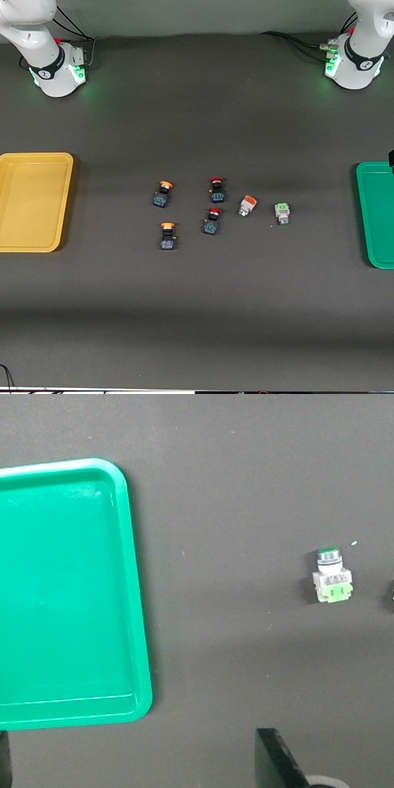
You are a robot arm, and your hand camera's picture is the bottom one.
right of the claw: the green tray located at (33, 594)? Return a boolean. False
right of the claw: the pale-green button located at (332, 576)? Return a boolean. True
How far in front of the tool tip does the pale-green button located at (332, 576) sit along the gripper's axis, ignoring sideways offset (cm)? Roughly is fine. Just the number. 34
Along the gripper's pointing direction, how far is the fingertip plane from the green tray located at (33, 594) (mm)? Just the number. 379
